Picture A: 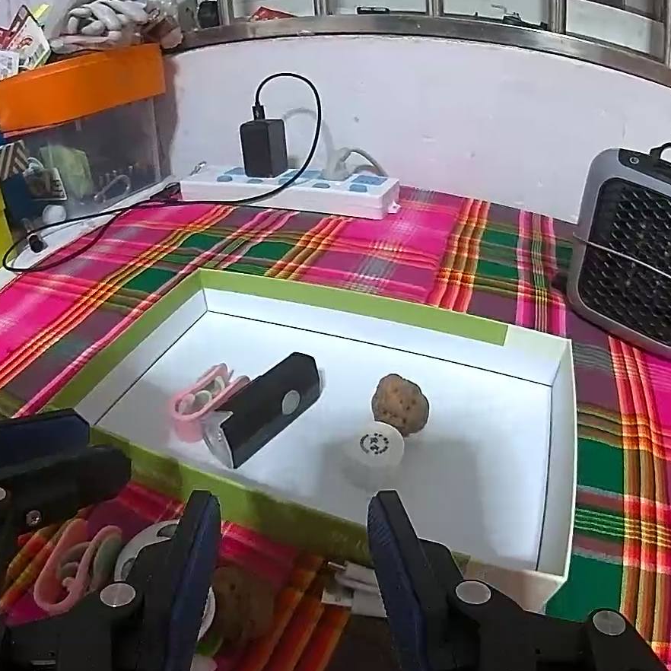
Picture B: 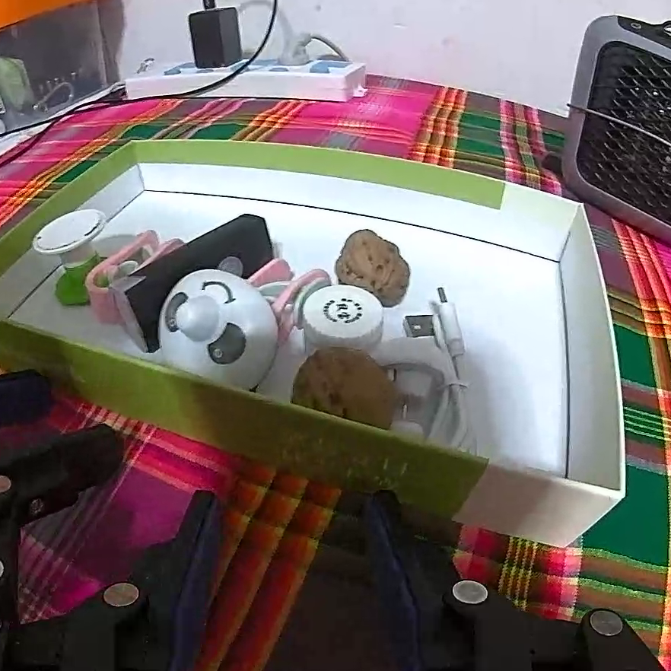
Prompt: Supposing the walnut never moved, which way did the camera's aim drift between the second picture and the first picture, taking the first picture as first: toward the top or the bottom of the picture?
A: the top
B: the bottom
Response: B

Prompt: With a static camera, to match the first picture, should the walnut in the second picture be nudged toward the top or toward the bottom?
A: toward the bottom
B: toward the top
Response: A

